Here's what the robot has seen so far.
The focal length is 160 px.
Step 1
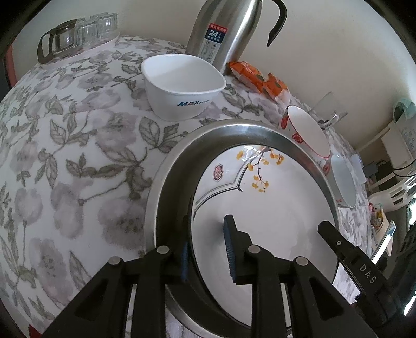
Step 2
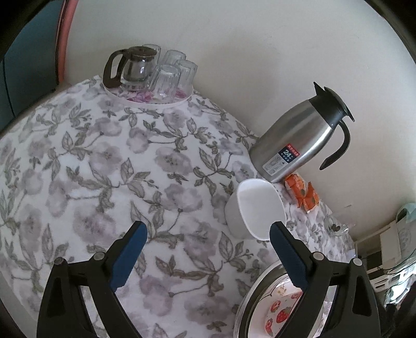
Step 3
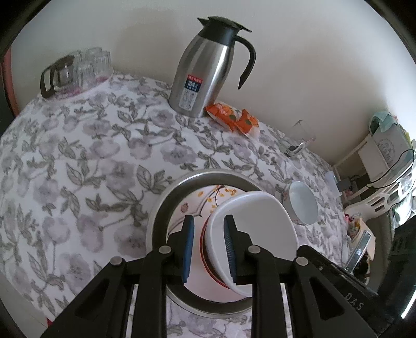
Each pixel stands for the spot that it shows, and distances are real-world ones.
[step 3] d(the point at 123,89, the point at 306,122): 67.6 centimeters
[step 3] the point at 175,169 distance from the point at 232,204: 17.3 centimeters
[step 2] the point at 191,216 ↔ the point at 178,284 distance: 11.3 centimeters
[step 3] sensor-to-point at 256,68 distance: 40.9 centimeters
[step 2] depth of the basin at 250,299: 16.7 centimeters
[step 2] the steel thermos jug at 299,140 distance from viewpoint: 29.3 centimeters
